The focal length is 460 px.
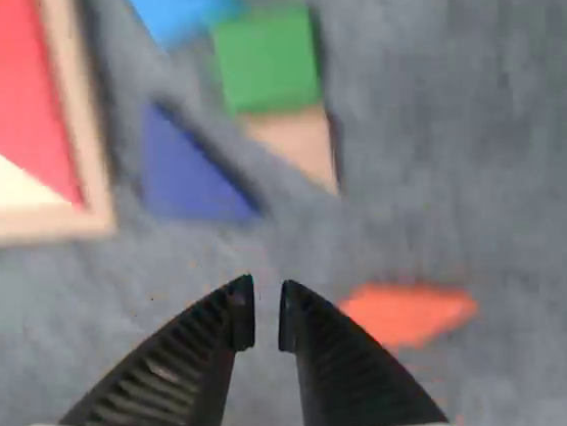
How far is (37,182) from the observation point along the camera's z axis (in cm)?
18.5

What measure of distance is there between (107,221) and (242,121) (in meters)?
0.070

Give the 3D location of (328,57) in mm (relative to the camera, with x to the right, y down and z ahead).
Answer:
(17, -57, 172)

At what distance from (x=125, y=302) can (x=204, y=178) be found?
0.248 ft

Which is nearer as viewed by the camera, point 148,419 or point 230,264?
point 148,419

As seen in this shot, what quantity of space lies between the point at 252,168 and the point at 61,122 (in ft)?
0.239

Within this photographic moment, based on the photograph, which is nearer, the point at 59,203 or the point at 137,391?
the point at 137,391

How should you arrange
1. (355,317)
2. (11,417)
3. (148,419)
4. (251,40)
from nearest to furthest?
1. (148,419)
2. (251,40)
3. (355,317)
4. (11,417)

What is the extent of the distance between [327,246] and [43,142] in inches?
4.69

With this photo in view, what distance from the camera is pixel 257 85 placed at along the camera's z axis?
167 millimetres

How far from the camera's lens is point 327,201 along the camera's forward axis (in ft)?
0.635

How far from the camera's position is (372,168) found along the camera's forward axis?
18.7cm

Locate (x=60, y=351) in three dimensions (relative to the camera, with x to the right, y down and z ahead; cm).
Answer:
(-10.6, 6.6, 22.1)

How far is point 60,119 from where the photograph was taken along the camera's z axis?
170 mm

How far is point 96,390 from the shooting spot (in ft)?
0.276

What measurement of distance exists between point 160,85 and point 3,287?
118mm

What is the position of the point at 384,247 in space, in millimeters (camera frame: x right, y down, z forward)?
(44, 15, 200)

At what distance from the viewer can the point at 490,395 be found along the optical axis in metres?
0.229

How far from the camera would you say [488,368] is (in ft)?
0.731

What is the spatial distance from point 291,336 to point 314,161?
0.274ft

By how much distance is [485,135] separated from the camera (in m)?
0.181

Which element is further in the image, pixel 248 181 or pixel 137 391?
pixel 248 181

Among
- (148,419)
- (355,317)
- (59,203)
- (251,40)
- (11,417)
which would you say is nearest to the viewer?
(148,419)
